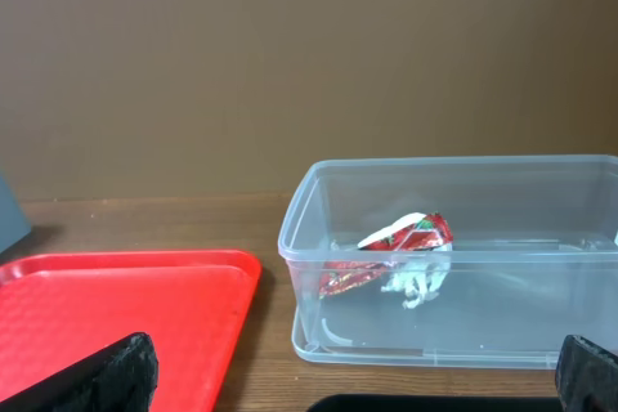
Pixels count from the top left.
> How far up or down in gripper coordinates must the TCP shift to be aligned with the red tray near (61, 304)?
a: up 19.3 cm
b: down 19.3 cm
b
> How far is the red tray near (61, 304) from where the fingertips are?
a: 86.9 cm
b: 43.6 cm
b
